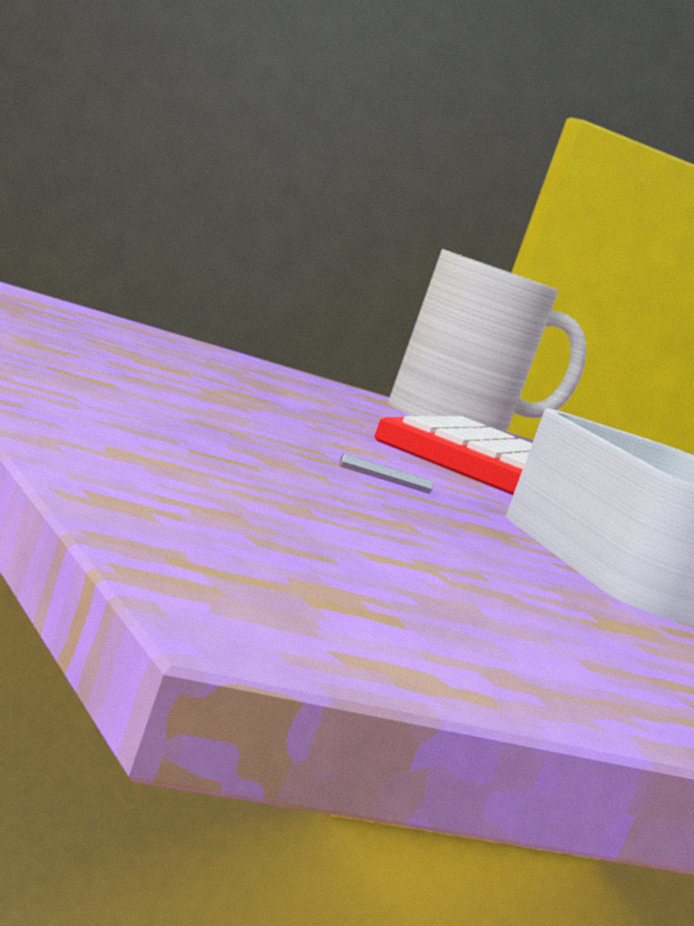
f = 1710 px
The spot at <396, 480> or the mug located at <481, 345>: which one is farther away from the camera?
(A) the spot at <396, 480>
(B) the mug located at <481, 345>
B

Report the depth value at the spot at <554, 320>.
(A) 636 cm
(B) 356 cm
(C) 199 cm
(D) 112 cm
D

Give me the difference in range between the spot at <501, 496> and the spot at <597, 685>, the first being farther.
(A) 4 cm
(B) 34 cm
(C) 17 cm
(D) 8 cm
B

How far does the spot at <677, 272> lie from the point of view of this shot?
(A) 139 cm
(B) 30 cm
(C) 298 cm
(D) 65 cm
C

